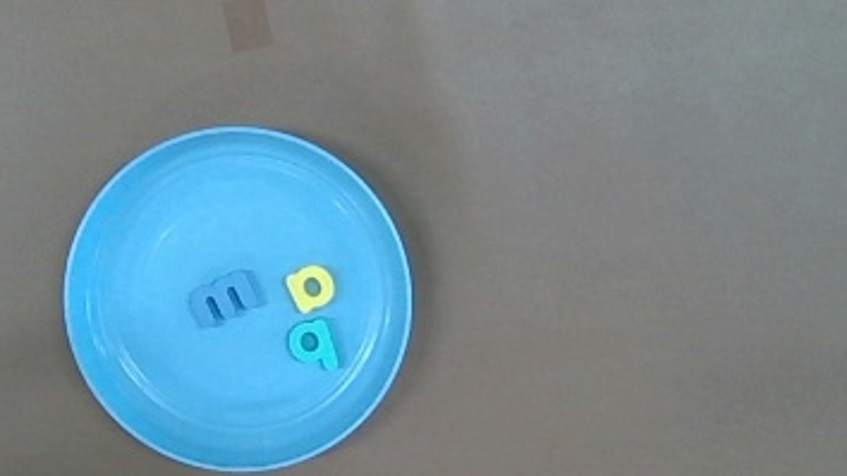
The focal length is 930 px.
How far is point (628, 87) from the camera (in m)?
0.530
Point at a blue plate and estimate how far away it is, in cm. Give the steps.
Pixel: (238, 276)
Edges: (63, 298), (410, 298)
Apparent span = 410 - 63 = 347 px
Real span ≈ 19.7 cm
Distance from the camera = focal length · real span / apparent span = 930 · 19.7 / 347 = 52.8 cm
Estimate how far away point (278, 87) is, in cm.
53.6
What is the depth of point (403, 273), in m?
0.523
